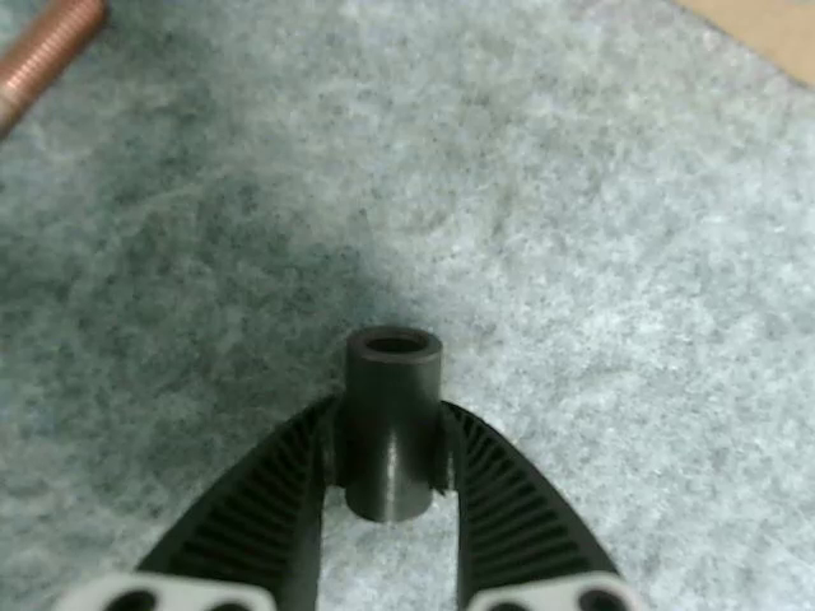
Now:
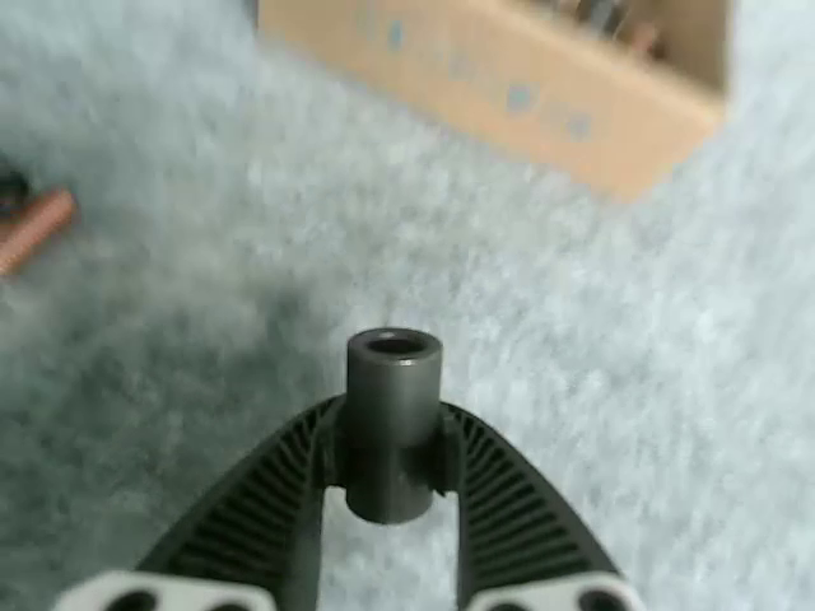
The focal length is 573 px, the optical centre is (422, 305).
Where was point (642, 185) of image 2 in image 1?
out of view
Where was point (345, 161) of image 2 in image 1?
out of view
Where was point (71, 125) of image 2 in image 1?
out of view
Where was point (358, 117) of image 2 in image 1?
out of view
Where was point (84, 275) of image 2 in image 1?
[134, 122]
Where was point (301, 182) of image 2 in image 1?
[409, 22]
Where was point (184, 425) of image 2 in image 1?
[244, 325]
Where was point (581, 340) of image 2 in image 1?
[739, 276]
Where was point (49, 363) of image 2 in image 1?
[89, 230]
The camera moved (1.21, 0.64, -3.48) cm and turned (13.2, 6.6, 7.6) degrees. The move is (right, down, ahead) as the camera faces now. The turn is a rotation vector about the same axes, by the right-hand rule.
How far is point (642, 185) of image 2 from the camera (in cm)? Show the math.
Match in image 1: out of view, so can't triangulate
Depth by eye: about 21.6 cm
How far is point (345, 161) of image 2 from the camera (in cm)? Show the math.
Match in image 1: out of view, so can't triangulate
Depth by eye: about 19.2 cm
